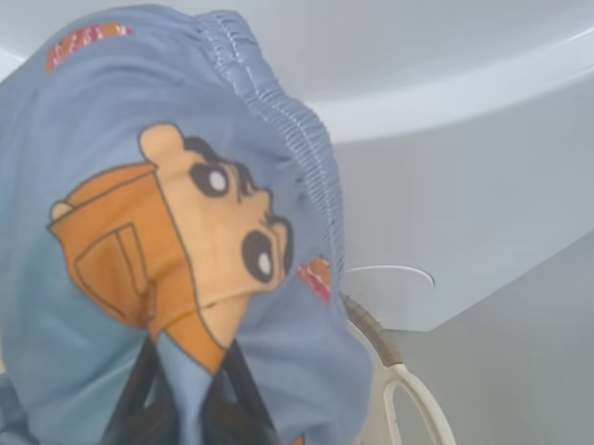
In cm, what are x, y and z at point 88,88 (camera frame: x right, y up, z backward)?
(-4.2, 2.7, -9.8)

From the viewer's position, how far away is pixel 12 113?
0.333 feet

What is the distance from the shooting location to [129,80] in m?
0.10

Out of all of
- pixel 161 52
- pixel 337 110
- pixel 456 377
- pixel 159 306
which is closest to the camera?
pixel 159 306

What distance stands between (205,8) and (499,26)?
12.7 cm

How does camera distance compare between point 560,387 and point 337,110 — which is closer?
point 337,110

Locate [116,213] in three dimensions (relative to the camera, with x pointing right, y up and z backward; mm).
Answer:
(-32, 2, -85)

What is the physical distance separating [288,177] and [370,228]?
218 mm

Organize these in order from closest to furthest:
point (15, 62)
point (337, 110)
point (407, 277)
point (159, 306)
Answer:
point (159, 306), point (15, 62), point (337, 110), point (407, 277)

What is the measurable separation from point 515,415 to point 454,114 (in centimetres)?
37.5

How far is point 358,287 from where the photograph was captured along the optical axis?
39.8 cm

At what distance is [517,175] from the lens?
11.96 inches

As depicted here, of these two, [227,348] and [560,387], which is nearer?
[227,348]

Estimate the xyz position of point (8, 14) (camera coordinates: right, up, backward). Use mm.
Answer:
(-115, 84, -192)

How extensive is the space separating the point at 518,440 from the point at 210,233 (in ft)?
1.68

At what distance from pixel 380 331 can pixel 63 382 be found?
10.00 inches

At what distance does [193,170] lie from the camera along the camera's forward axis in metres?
0.09

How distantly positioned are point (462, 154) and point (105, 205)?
0.23 metres

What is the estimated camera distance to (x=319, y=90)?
252mm

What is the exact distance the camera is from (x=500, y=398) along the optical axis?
0.51 m

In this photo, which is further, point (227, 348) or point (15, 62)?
point (15, 62)

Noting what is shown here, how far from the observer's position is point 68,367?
3.64 inches

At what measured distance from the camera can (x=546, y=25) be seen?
24.4cm
